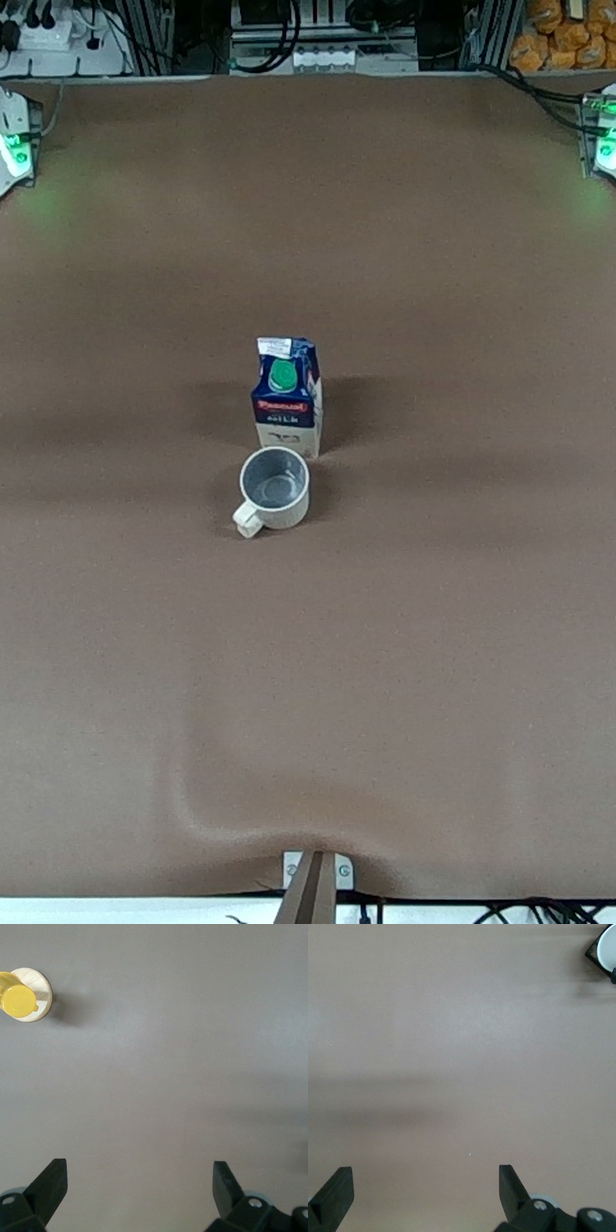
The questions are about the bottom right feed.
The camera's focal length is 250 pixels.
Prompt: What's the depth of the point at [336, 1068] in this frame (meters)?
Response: 0.595 m

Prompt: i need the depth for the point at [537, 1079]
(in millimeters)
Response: 630 mm

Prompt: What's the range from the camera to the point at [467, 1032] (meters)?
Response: 0.604 m

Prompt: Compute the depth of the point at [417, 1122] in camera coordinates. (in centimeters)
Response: 62.7 cm

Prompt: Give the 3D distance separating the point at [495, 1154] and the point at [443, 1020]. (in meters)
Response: 0.366 m

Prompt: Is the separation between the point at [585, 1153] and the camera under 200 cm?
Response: yes

